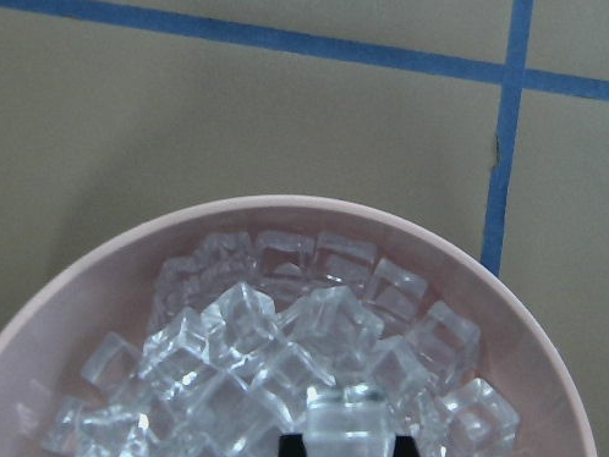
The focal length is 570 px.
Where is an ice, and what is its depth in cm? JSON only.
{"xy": [445, 340], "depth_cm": 21.5}
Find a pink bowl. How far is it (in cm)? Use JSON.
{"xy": [99, 295], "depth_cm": 19.7}
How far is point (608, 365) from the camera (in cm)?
27.7
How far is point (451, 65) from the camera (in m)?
0.28
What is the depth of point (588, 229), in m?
0.28
